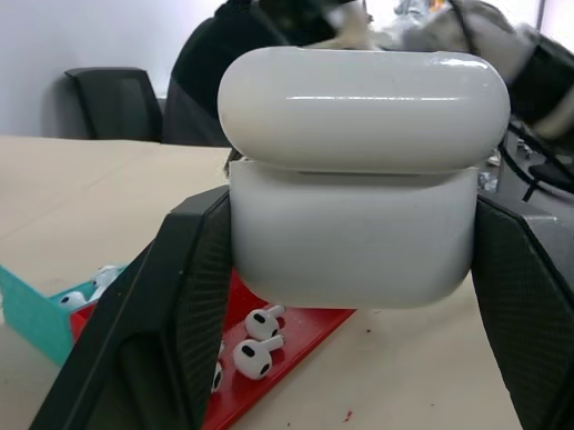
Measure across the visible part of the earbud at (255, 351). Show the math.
Real span: about 1.8 cm
Opposite edges: (239, 343), (271, 360)
Apparent span = sqrt((271 - 239)^2 + (360 - 343)^2) = 36 px
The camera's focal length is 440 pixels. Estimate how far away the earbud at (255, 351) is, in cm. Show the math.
Depth = focal length * real span / apparent span = 440 * 1.8 / 36 = 22.0 cm
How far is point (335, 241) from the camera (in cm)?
8.5
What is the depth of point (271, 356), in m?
0.22
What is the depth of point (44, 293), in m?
0.27
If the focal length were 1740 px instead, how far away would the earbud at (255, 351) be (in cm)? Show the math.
Depth = focal length * real span / apparent span = 1740 * 1.8 / 36 = 87.0 cm
